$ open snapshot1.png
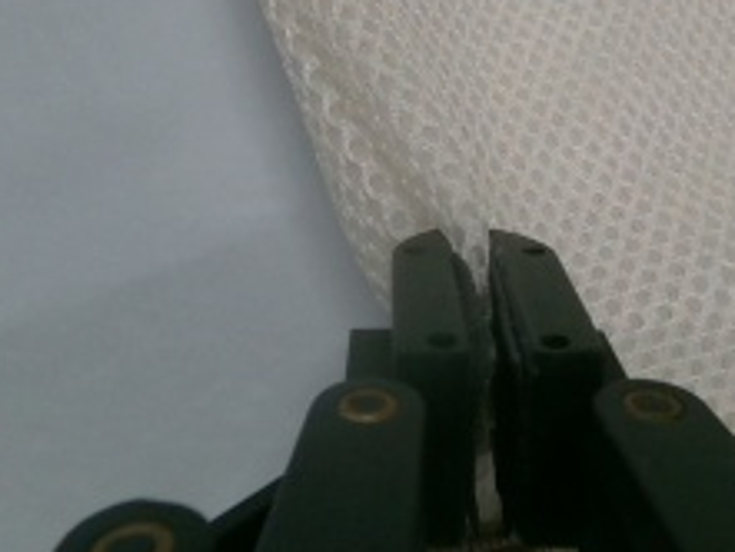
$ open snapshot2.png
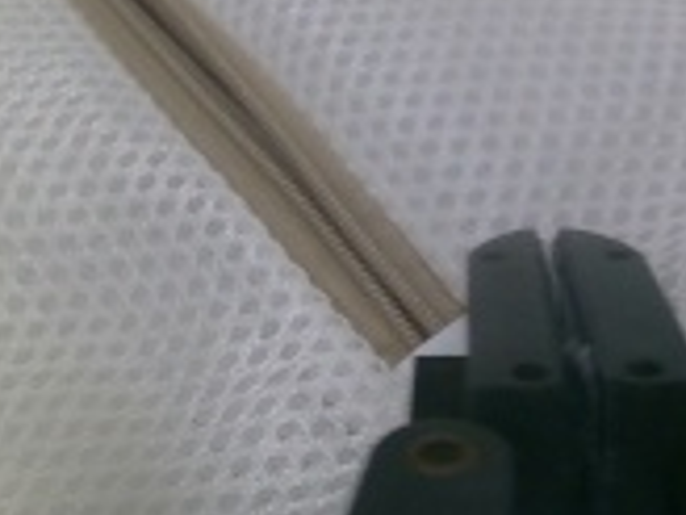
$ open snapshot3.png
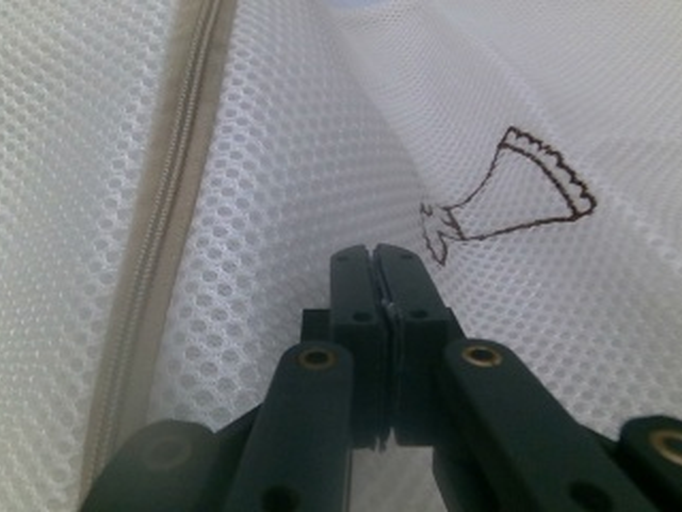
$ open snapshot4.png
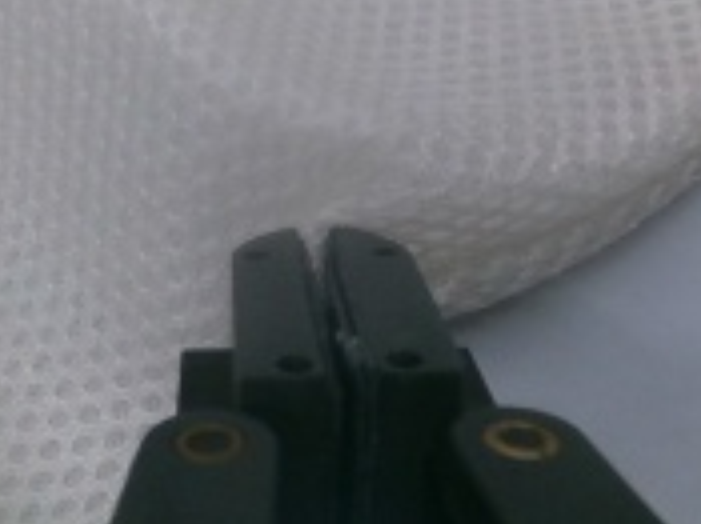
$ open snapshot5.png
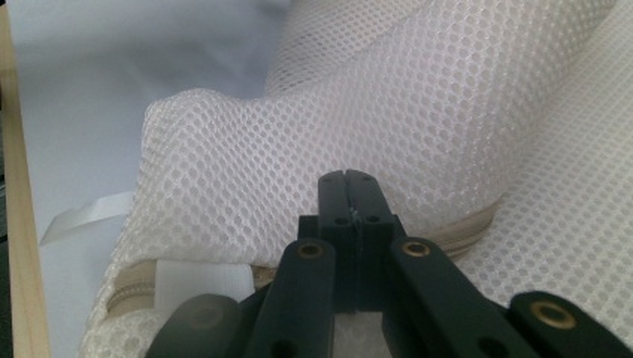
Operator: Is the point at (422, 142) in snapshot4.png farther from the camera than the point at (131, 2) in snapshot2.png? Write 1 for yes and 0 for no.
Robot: 0
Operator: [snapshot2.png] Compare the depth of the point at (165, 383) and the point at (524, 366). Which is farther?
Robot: the point at (165, 383)
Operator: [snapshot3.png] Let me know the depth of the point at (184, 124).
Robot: 9.7 cm
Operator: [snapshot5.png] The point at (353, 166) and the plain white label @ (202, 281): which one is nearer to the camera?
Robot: the plain white label @ (202, 281)
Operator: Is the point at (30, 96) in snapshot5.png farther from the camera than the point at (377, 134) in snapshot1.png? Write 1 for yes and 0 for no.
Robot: 1
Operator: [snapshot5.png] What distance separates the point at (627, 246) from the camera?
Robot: 10.4 cm
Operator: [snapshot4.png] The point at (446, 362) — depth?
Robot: 7.7 cm
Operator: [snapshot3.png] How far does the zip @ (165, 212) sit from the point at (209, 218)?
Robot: 0.9 cm
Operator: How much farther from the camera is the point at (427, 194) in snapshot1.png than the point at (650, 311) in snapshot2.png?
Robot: 3.3 cm
